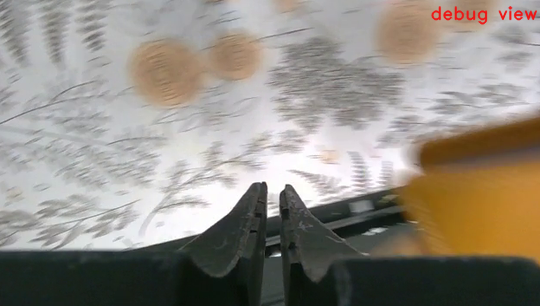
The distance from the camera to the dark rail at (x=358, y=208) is 28.0 centimetres.
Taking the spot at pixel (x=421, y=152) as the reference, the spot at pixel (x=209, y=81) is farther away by 12.1 centimetres.
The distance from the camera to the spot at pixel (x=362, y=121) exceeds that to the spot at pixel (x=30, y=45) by 4.6 centimetres.
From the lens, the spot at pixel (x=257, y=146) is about 24.1 centimetres away.
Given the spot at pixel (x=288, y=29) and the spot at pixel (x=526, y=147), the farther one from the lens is the spot at pixel (x=288, y=29).
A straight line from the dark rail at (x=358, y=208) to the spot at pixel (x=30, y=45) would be 23.4 centimetres long.
